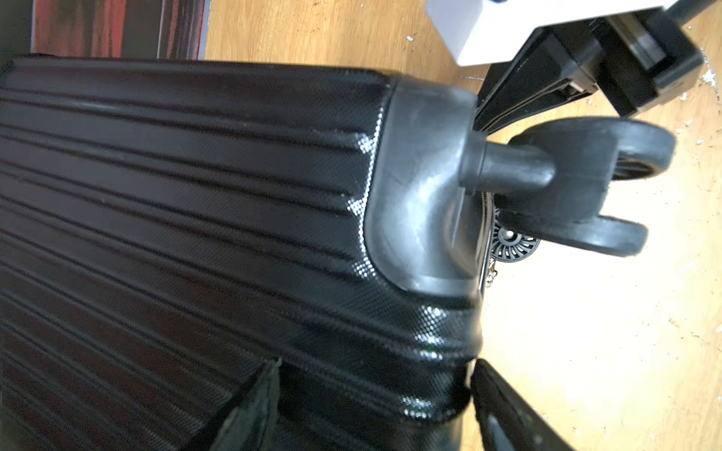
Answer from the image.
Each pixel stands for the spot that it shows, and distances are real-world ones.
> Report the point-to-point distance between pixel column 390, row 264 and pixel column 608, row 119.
about 0.080 meters
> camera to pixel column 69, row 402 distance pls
about 0.140 meters
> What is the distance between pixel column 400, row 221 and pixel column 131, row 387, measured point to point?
about 0.152 meters
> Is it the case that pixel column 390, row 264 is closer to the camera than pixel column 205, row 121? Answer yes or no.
yes
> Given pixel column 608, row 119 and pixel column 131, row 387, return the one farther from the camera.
pixel column 131, row 387
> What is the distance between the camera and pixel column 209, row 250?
about 0.106 meters
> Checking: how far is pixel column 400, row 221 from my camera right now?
about 0.082 meters
